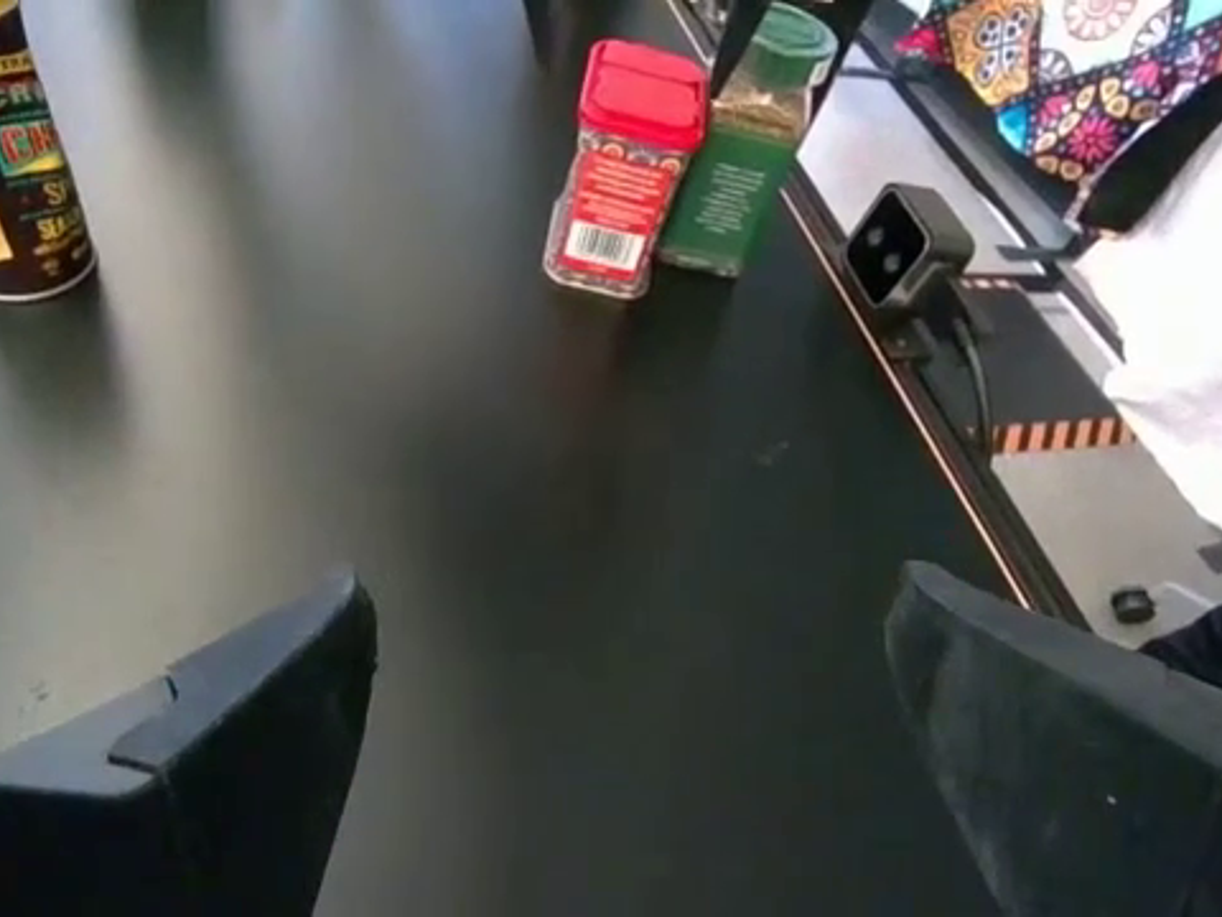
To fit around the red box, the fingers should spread 4.2 cm.
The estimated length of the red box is 9.7 cm.
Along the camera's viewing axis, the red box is 31.0 cm out.
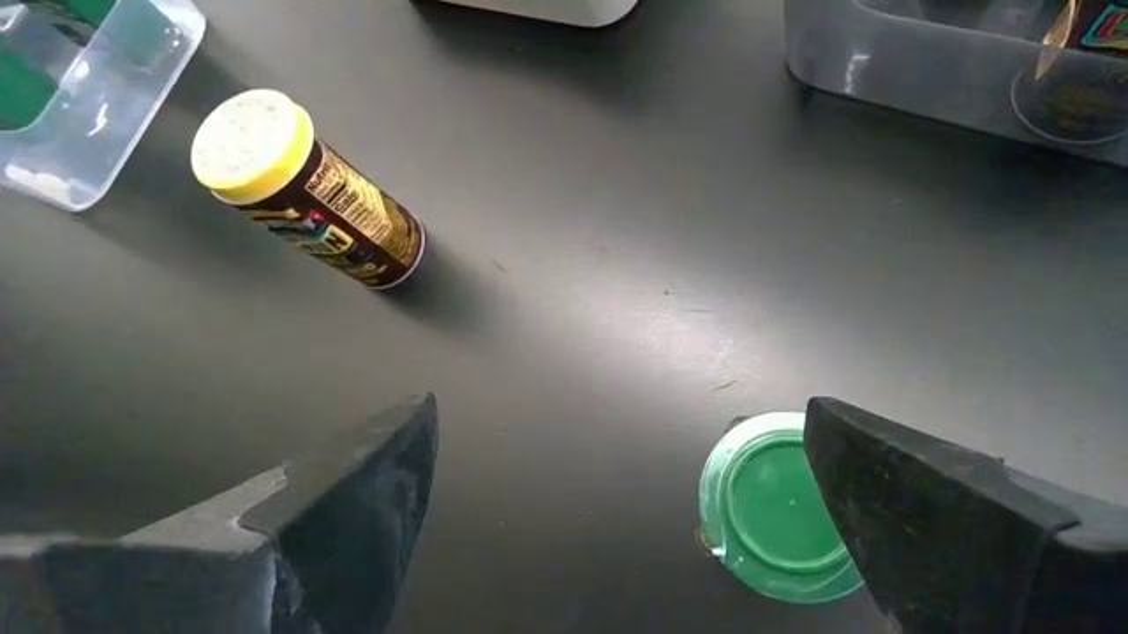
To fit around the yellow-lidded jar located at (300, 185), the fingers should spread 4.6 cm.
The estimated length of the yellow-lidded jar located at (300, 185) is 11.9 cm.
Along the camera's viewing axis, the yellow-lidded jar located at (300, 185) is 23.8 cm out.
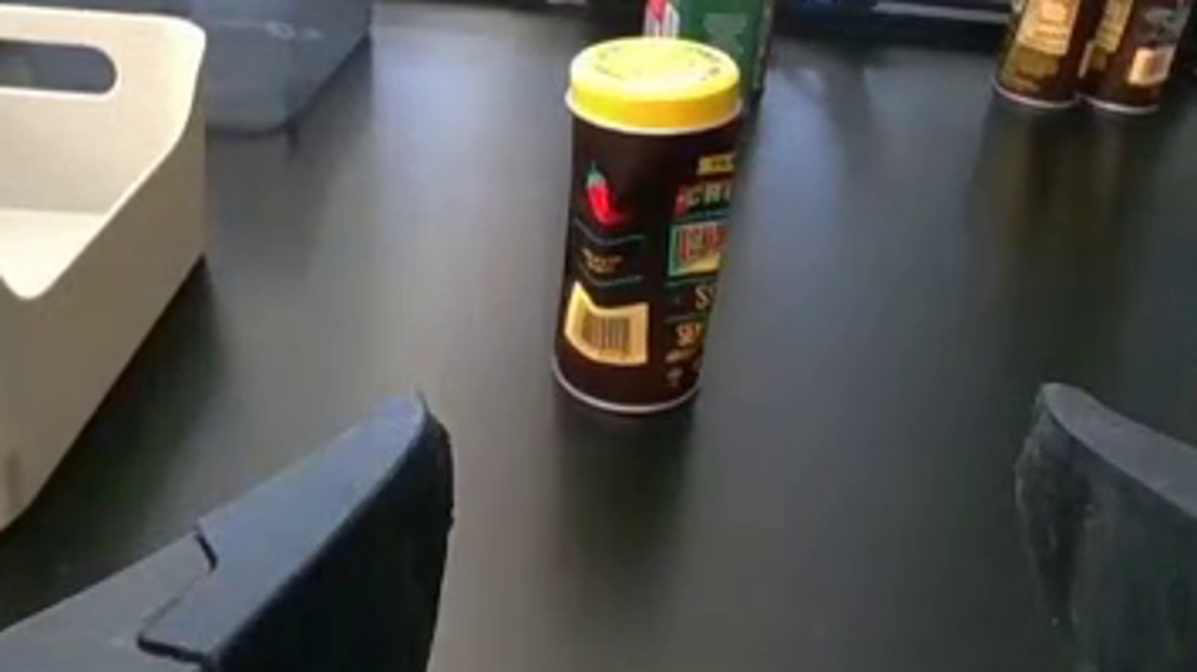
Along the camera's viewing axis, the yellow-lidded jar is 32.6 cm out.
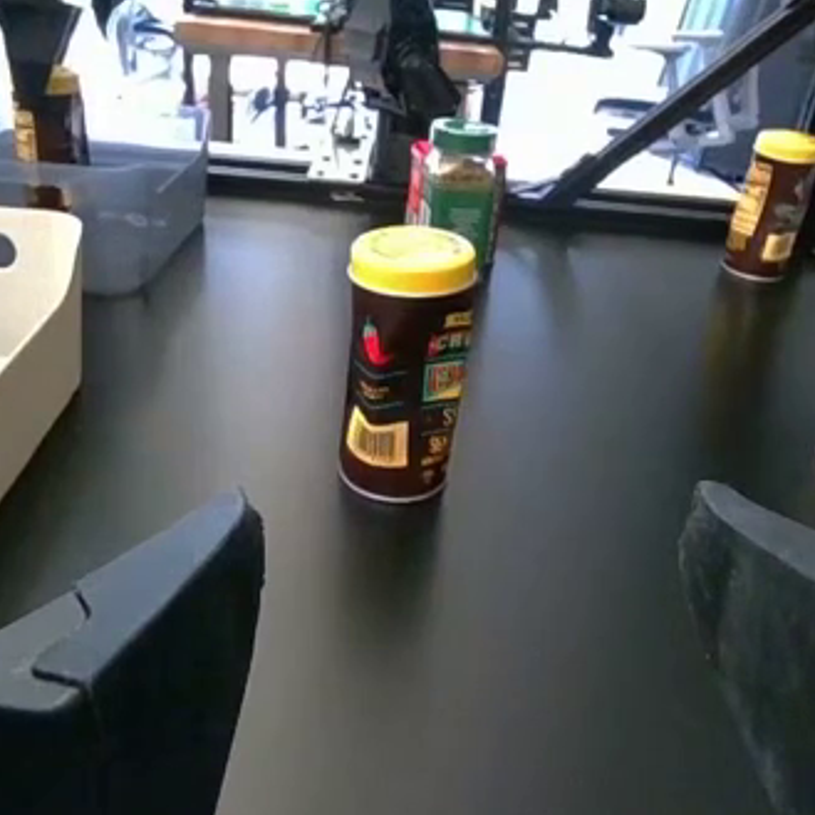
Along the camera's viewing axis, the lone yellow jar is 32.7 cm out.
